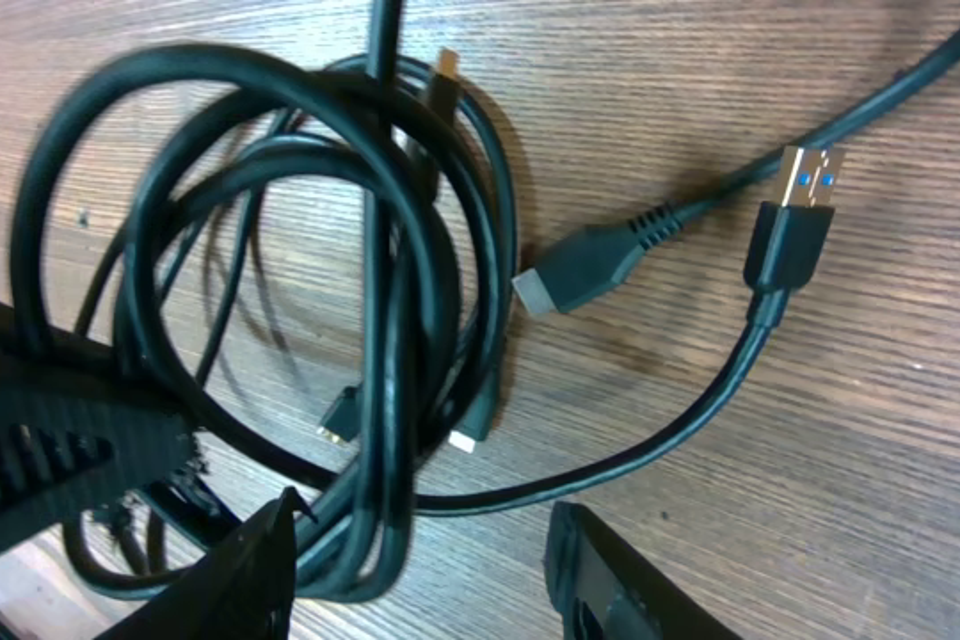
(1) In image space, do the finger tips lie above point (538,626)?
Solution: yes
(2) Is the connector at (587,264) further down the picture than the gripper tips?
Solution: no
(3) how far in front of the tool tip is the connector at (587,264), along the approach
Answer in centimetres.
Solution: 8.9
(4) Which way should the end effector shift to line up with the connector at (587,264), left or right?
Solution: right
